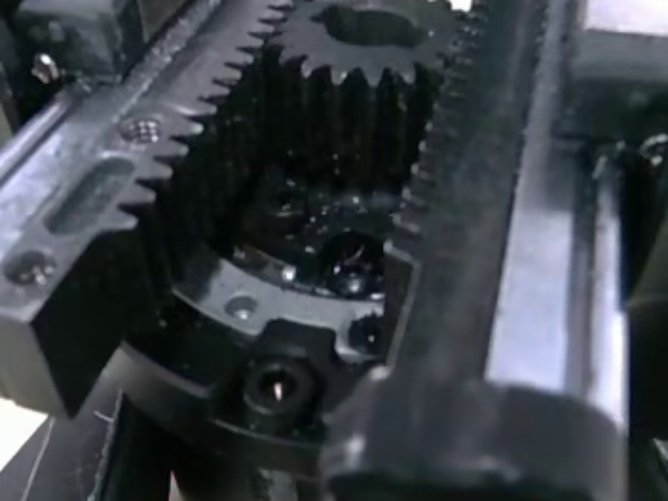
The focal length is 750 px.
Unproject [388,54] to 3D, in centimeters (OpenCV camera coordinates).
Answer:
(0.5, -1.7, 6.6)

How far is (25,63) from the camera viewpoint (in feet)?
0.201

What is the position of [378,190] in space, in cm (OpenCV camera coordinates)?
(0.4, -0.5, 7.0)

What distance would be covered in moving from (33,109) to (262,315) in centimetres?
2.6

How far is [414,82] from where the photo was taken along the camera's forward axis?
0.211ft

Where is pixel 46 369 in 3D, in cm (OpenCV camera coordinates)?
(-1.9, 0.8, 4.8)

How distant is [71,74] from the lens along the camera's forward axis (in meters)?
0.061

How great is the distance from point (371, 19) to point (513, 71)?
17 mm

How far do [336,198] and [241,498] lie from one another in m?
0.030

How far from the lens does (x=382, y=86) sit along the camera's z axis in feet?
0.212

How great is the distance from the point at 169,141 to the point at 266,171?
1.5 centimetres

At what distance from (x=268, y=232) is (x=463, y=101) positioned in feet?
0.066

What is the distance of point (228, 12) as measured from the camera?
6.8 cm

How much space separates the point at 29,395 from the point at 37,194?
0.55 inches

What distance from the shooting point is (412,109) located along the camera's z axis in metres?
0.066

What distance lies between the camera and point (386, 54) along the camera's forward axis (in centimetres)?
6.6

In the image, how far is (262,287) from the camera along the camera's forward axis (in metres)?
0.060

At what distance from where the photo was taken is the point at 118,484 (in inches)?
2.53
